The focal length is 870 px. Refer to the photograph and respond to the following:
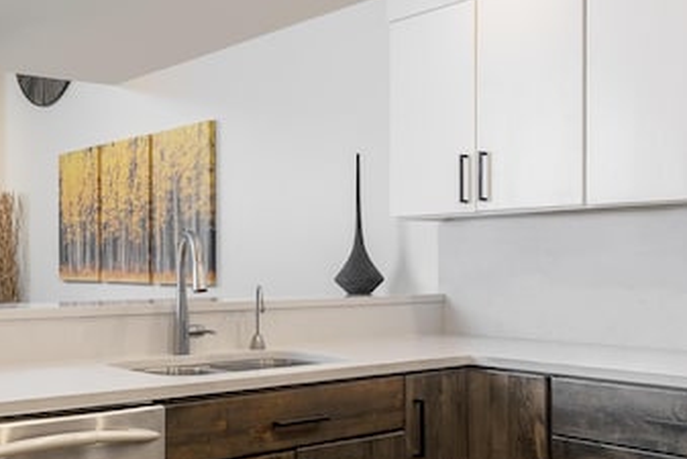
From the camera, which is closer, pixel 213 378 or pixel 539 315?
pixel 213 378

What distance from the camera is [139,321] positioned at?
264 centimetres

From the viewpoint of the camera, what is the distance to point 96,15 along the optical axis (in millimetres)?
4086

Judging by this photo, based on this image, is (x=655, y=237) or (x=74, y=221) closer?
(x=655, y=237)

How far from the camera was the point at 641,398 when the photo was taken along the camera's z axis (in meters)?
2.26

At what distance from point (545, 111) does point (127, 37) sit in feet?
8.05

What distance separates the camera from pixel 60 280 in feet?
20.7

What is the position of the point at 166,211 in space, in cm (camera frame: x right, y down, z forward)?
(-106, -11, 513)

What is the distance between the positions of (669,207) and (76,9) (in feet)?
8.85

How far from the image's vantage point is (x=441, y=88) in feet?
10.2

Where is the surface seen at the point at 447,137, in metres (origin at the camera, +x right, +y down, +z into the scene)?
(0.35, -0.31, 3.08)

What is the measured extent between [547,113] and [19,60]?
325 cm

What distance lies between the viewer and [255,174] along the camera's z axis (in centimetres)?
449

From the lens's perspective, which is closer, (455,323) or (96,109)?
(455,323)

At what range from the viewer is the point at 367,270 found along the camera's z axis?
11.5ft

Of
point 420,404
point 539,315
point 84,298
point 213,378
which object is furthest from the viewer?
point 84,298

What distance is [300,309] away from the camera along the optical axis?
3.04m

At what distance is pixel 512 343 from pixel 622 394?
76 cm

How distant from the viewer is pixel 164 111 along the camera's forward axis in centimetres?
528

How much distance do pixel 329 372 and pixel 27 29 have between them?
2.87 m

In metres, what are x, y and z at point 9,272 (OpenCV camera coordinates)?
(-2.82, 0.36, 7.03)

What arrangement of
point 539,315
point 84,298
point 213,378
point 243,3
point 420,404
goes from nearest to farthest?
point 213,378 → point 420,404 → point 539,315 → point 243,3 → point 84,298

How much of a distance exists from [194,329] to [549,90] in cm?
133
